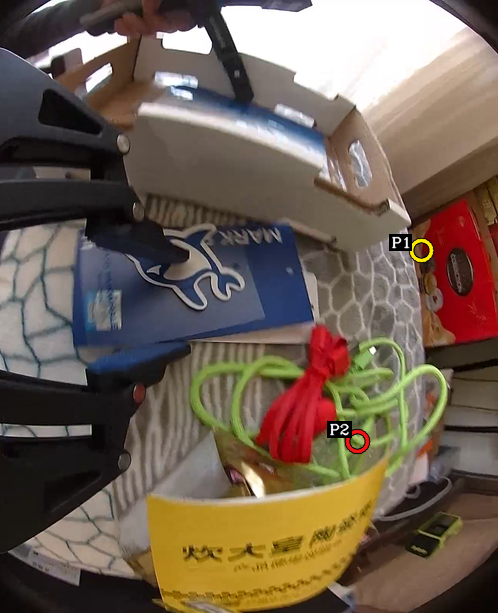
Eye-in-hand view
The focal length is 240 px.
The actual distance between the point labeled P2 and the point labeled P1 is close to 23.4 inches.
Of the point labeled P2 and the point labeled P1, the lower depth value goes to the point labeled P2.
